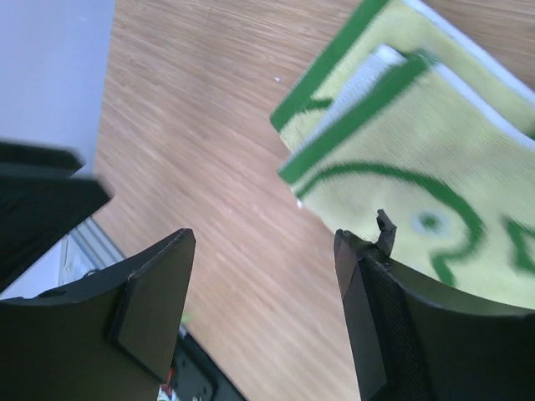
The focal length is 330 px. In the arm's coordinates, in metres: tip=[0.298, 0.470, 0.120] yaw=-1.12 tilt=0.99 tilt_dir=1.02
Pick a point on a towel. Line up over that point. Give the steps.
Towel: at (420, 150)
Spot straight below the gripper: (346, 218)
Gap right in the image ≈ 0.041 m
Gap up in the image ≈ 0.044 m
Image right, in the arm's axes = (cos(yaw), sin(yaw)) = (cos(-1.12), sin(-1.12)) = (0.436, -0.900)
Image up, in the arm's axes = (-sin(yaw), cos(yaw)) = (0.900, 0.436)
Move = gap right × image right + gap up × image up = 0.041 × (0.436, -0.900) + 0.044 × (0.900, 0.436) = (0.057, -0.018) m
Goal = tip + move = (0.298, 0.470) + (0.057, -0.018) = (0.355, 0.452) m
Distance to move = √(0.057² + (-0.018)²) = 0.060 m
Lined up already (within 0.02 m)? 0.060 ≥ 0.02, so no
